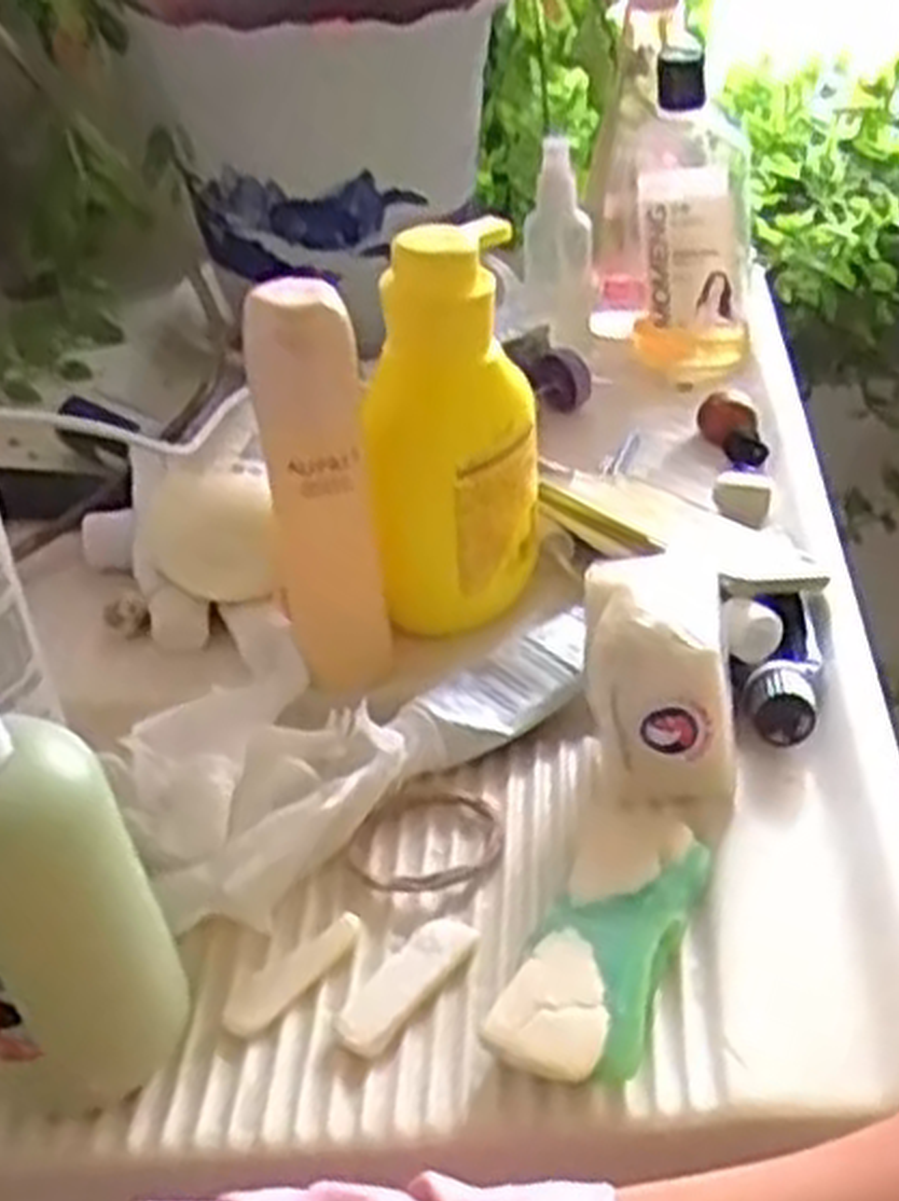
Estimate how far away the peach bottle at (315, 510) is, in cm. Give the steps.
Opposite edges: (289, 277), (352, 689)
Actual size ≈ 16.6 cm
Size in pixels = √((352 − 289)² + (689 − 277)²) = 417 px
Focal length ≈ 1360 px
Distance = focal length × actual size / size in pixels = 1360 × 16.6 / 417 = 54.1 cm
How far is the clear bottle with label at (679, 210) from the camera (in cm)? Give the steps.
Opposite edges: (679, 38), (694, 385)
Actual size ≈ 20.6 cm
Size in pixels = √((694 − 679)² + (385 − 38)²) = 347 px
Distance = focal length × actual size / size in pixels = 1360 × 20.6 / 347 = 80.7 cm
